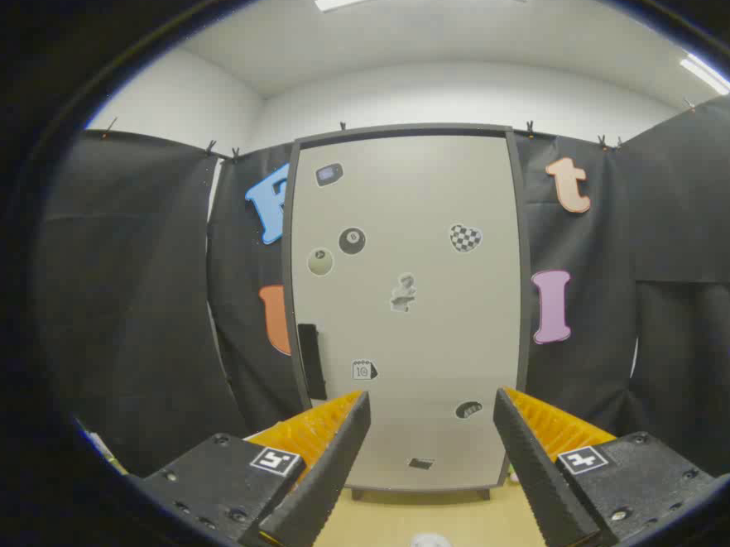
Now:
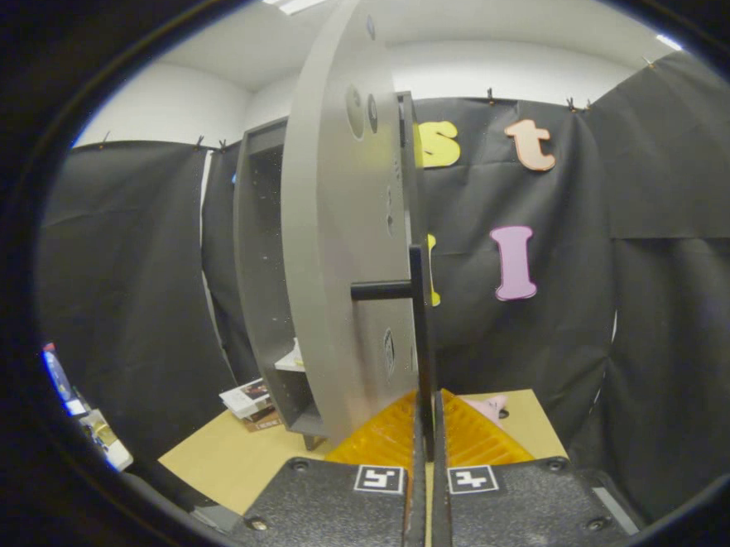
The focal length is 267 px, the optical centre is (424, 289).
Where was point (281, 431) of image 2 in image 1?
hidden
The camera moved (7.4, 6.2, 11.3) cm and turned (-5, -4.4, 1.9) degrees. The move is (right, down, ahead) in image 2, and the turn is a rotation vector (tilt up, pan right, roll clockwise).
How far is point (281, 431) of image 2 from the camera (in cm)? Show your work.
In image 1: hidden, so can't triangulate
Estimated depth ≈ 65.7 cm
